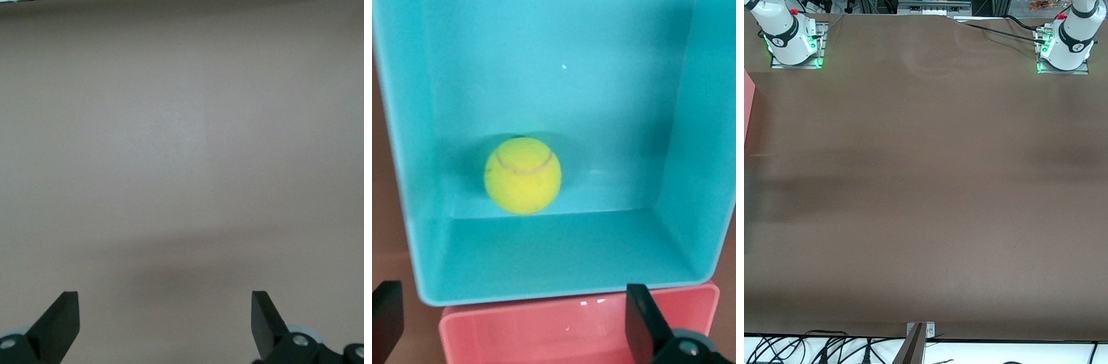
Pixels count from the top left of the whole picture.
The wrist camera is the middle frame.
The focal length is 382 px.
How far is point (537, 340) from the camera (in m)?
0.463
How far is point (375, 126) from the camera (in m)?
0.317
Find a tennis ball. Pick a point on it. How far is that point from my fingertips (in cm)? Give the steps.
Where the fingertips would meet: pixel (517, 292), depth ≈ 16.4 cm
Tennis ball: pixel (522, 176), depth ≈ 29.3 cm
Ahead = object depth - fingertip depth = 29.3 - 16.4 = 12.9 cm
Right of the fingertips ≈ -0.5 cm
Down from the fingertips ≈ -4.2 cm
Distance = √(ahead² + right² + down²) = √(12.9² + (-0.5)² + (-4.2)²) = 13.6 cm
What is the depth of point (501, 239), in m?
0.353
